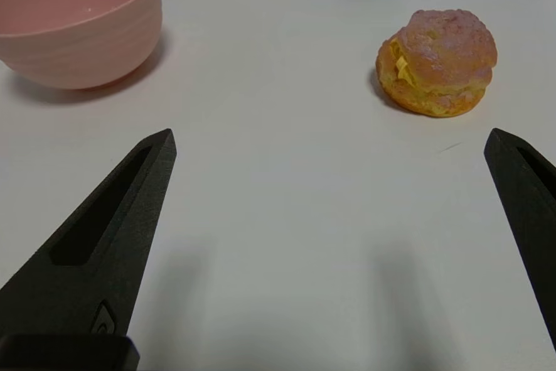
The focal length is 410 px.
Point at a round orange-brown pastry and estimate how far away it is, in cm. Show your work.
Position in the image: (437, 58)
Edges: (399, 104), (481, 22)
Span in pixels = √((481 − 399)² + (104 − 22)²) = 116 px
True span ≈ 7.2 cm
Distance from the camera = focal length × true span / span in pixels = 410 × 7.2 / 116 = 25.4 cm
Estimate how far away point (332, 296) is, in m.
0.194
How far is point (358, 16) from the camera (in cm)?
40.6
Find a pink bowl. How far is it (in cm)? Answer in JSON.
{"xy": [99, 19], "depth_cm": 28.2}
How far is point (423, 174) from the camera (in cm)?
24.5
